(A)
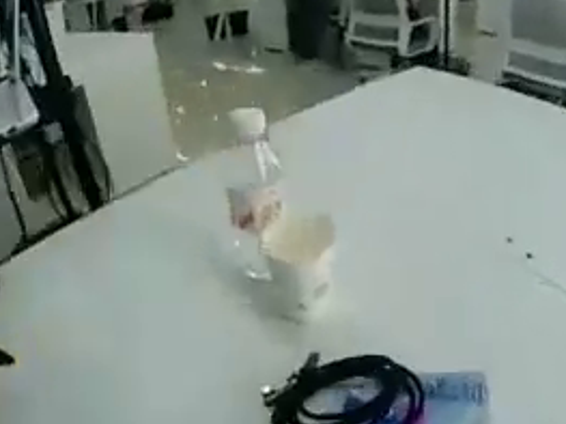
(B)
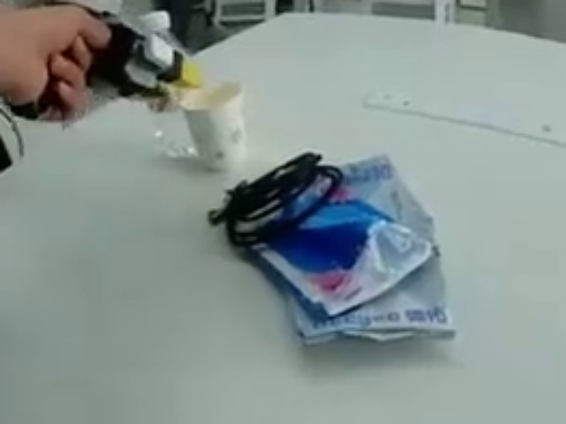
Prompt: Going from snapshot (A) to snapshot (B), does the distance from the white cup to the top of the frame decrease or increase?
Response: decrease

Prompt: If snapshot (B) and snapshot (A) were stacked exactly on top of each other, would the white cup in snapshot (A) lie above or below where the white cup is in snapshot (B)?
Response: below

